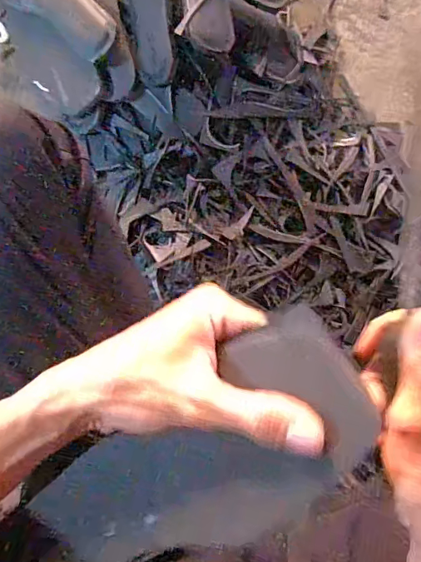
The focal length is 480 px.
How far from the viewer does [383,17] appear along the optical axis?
0.717 meters

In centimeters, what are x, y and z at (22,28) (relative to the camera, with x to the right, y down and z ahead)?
(-27.1, -36.4, 67.2)

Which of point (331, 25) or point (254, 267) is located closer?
point (254, 267)

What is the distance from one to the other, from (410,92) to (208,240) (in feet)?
1.292

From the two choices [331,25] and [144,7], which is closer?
[144,7]

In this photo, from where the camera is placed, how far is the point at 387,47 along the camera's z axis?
0.715 meters

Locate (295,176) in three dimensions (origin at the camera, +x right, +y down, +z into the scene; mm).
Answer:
(122, -149, 668)

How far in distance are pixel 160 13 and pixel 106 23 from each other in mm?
74

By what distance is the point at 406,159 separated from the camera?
0.680 metres

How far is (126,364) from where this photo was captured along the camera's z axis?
0.881 feet

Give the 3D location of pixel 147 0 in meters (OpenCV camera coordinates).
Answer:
(-0.083, -0.369, 0.606)

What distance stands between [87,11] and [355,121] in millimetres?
404

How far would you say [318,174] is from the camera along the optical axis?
2.188ft

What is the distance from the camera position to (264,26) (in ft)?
2.145

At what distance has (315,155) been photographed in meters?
0.670

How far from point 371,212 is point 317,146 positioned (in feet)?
0.403

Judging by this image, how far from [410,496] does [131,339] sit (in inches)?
7.31

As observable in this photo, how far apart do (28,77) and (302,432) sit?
0.667 m

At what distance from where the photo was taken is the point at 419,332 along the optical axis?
286mm

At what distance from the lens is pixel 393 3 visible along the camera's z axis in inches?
28.33
